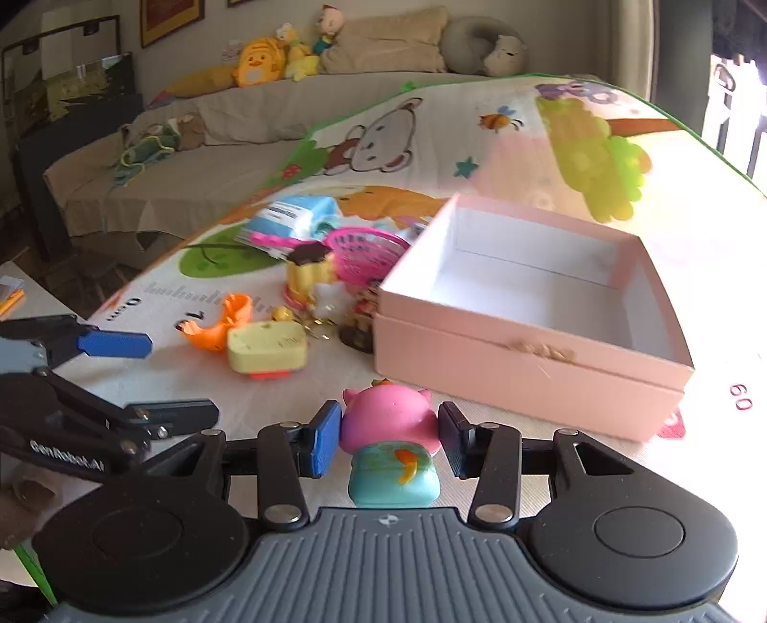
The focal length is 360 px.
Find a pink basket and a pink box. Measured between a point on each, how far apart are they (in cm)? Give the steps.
Pink basket: at (366, 254), depth ≈ 29.3 cm
Pink box: at (526, 310), depth ≈ 30.3 cm
Offset in the image plane ≈ 14.8 cm
Depth offset = 30.3 − 29.3 = 1.0 cm
Total distance = √(offset in the image plane² + depth offset²) = √(14.8² + 1.0²) = 14.8 cm
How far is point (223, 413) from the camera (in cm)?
21.9
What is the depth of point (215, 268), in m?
0.37
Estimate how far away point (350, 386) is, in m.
0.24
